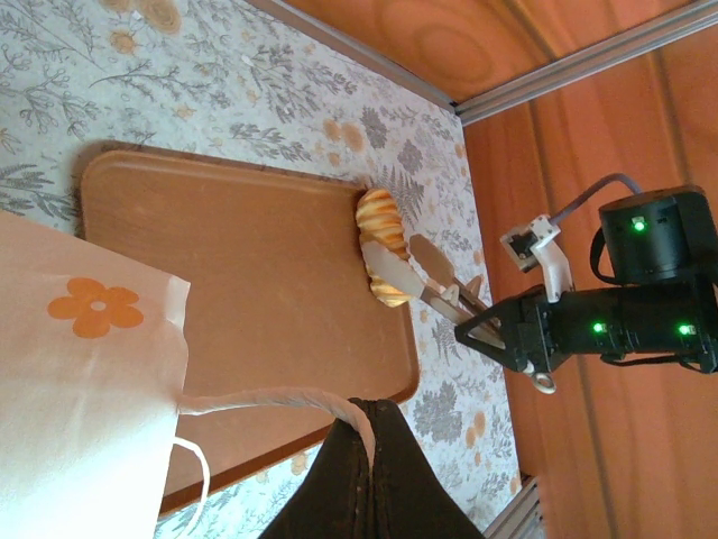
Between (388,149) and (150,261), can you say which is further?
(388,149)

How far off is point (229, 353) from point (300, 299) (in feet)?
0.322

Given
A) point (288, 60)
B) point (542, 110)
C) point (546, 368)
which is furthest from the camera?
point (542, 110)

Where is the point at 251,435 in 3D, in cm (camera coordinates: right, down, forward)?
(-9.4, 14.5, 38.0)

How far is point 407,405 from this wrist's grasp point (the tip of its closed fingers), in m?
0.497

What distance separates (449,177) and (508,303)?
430 millimetres

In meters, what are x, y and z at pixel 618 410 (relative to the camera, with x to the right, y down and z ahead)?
(0.438, 0.240, 0.732)

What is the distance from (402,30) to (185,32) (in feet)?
1.162

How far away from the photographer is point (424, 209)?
0.684 m

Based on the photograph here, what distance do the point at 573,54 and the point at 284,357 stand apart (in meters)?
0.719

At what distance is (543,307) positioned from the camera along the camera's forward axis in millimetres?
377

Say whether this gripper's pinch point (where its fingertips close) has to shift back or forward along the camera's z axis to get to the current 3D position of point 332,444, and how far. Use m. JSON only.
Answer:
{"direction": "back", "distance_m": 0.025}

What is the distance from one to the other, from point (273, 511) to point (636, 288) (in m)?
0.359

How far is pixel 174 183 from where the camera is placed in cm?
36.6

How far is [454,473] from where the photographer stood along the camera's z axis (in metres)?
0.623

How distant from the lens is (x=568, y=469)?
786mm

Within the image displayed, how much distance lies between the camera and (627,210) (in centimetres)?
31.9

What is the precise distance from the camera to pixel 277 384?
0.410m

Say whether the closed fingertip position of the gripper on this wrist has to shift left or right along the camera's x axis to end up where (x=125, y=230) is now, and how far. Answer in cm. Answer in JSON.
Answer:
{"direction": "left", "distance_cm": 17.9}

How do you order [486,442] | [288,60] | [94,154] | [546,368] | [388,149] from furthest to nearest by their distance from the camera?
[486,442] > [388,149] > [288,60] > [546,368] > [94,154]

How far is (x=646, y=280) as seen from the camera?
32.1 cm

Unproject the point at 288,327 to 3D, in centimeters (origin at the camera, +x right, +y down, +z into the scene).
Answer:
(-7.0, 5.8, 43.2)

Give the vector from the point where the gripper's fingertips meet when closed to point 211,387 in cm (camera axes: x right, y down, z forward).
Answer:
(-12.4, 6.5, 26.4)

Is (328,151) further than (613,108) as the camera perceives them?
No

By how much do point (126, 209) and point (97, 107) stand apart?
82 mm

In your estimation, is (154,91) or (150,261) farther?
(154,91)

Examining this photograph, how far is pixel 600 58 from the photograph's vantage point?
0.736 m
